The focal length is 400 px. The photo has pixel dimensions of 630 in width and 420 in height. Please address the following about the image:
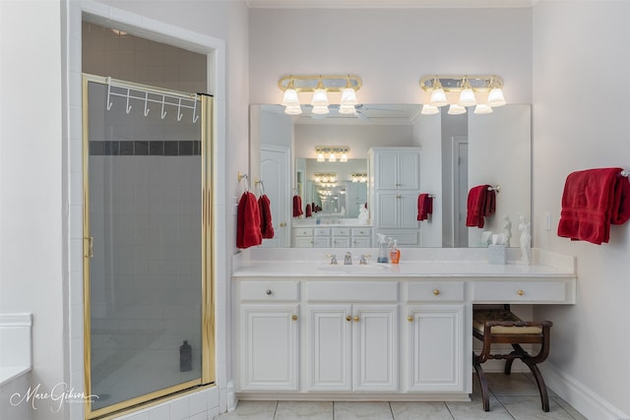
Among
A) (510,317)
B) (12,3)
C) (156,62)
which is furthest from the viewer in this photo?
(510,317)

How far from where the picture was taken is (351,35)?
2941 millimetres

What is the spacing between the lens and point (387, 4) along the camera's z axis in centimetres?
291

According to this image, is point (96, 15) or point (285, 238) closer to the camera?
point (96, 15)

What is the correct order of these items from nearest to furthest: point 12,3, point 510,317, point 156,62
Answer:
point 12,3 → point 156,62 → point 510,317

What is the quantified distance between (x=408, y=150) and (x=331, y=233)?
845mm

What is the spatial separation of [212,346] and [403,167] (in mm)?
1806

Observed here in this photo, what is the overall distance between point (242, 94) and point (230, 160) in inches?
22.2

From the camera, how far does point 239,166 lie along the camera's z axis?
269 cm

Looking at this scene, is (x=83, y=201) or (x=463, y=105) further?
(x=463, y=105)

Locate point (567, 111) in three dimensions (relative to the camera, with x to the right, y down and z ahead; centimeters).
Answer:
(159, -62, 250)

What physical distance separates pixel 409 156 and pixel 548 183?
959mm

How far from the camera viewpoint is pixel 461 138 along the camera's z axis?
2938 mm

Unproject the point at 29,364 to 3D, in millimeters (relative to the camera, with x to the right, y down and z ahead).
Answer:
(-1304, 705, 1805)

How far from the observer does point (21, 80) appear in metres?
1.79

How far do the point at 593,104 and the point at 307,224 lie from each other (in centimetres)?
193

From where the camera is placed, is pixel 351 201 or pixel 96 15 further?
pixel 351 201

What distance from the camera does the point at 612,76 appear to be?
2088 mm

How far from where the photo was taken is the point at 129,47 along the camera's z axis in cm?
210

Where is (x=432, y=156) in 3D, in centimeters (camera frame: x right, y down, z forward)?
(88, -40, 296)

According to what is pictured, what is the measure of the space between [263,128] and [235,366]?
1655 mm

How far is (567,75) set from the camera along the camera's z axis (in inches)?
98.0

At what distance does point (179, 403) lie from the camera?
222 centimetres
